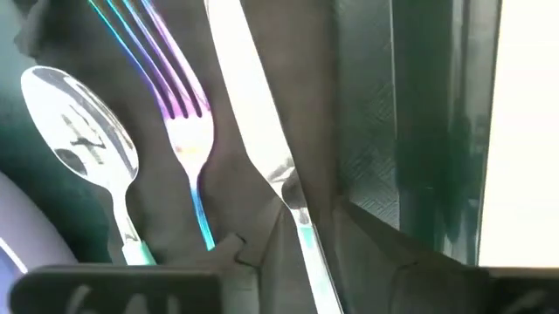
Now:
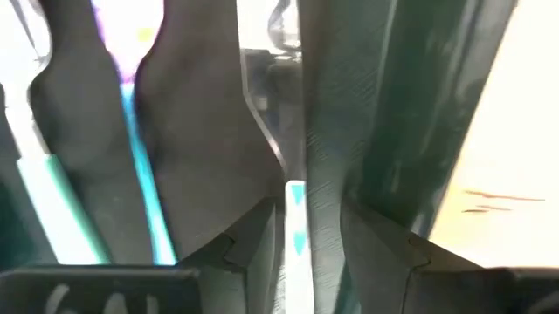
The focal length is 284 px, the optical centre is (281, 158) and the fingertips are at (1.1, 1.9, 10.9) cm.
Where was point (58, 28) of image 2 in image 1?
[142, 152]
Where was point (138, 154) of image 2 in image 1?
[203, 227]
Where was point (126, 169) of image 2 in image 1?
[197, 246]
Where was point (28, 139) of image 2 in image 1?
[125, 228]
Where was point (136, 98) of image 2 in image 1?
[200, 190]
